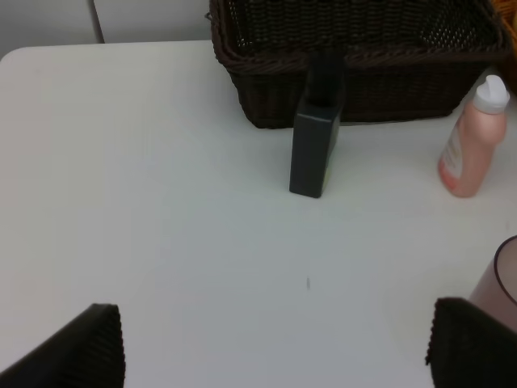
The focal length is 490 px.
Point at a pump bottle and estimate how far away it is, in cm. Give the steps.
Pixel: (313, 153)
Opposite edges: (294, 117), (338, 126)
Size in pixels = sqrt((338 - 294)^2 + (126 - 117)^2) = 45 px
True size ≈ 4.0 cm
Depth = focal length * true size / size in pixels = 490 * 4.0 / 45 = 43.6 cm
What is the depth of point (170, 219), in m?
0.466
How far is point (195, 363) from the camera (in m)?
0.377
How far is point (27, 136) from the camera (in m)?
0.536
